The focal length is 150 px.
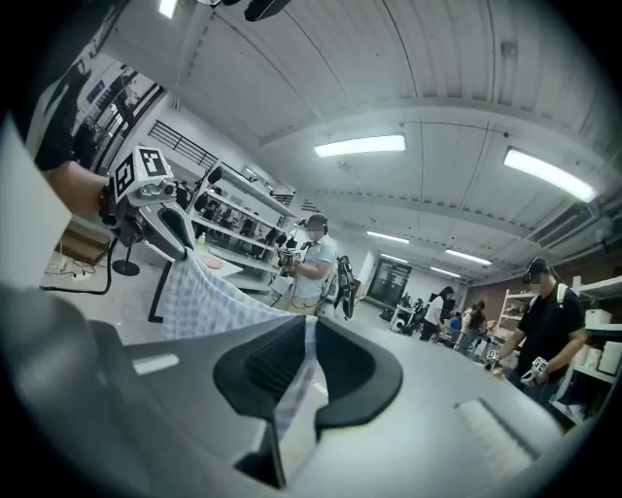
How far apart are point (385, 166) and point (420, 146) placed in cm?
69.7

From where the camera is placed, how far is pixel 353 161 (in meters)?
2.292

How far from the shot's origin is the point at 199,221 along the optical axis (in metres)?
1.737

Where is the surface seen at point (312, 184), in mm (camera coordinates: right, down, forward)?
(-31, -1587, 3712)

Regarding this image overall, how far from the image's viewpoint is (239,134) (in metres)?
2.410

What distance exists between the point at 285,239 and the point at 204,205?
1646 millimetres

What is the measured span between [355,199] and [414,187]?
1419 mm

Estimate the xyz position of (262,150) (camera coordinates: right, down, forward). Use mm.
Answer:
(-1080, -1998, 2710)

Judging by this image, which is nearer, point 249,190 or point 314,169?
point 249,190

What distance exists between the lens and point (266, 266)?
3040 mm

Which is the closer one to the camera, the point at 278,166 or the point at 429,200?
the point at 429,200

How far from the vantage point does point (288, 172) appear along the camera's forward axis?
3.413 meters

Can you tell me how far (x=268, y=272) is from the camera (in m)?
3.470

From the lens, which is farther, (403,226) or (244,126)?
(403,226)

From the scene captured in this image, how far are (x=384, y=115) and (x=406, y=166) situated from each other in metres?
0.992

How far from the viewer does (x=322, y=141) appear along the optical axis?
6.745ft

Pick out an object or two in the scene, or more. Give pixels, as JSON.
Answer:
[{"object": "bystander", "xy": [311, 264]}]

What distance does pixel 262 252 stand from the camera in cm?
327.3
